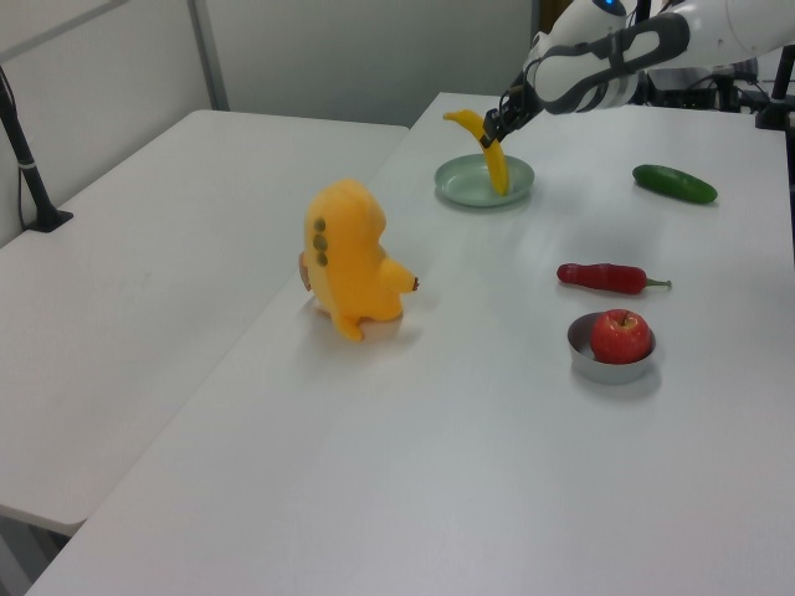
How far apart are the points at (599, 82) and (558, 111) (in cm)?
8.7
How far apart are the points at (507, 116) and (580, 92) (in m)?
0.254
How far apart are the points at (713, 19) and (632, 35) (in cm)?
10.6
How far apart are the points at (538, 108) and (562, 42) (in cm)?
14.3
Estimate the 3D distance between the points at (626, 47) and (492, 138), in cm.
40.9
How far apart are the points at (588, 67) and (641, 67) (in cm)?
7.9
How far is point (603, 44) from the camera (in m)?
1.091
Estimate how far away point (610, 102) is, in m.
1.209
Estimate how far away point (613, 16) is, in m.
1.178
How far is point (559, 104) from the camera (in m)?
1.167
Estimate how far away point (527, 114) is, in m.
1.400
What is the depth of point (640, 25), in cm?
105.1
